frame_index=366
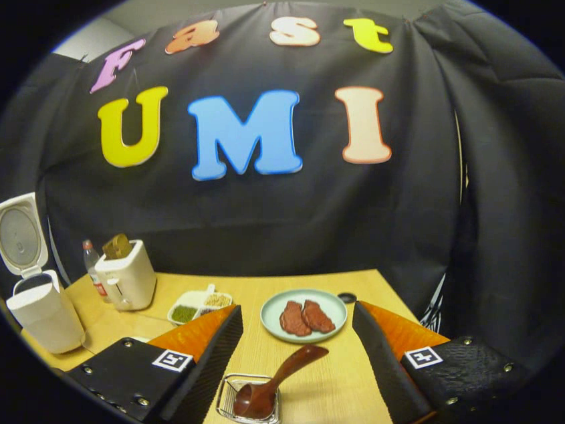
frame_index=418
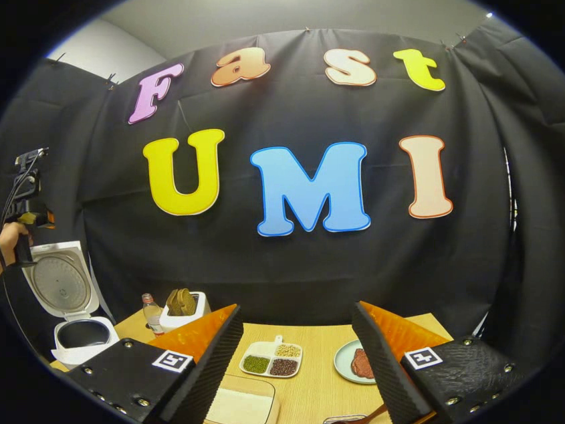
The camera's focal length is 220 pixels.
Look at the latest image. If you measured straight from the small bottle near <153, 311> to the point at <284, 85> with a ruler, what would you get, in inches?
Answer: 34.8
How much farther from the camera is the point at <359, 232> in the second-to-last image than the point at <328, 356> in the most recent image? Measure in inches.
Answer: 8.3
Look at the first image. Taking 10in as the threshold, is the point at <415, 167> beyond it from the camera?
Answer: Yes
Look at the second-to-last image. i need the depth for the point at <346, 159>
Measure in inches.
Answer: 24.1
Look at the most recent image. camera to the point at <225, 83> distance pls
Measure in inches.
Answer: 25.0
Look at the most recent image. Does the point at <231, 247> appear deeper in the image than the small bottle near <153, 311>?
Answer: Yes
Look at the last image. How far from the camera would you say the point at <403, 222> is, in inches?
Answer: 22.7
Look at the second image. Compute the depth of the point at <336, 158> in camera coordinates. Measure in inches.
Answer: 23.6
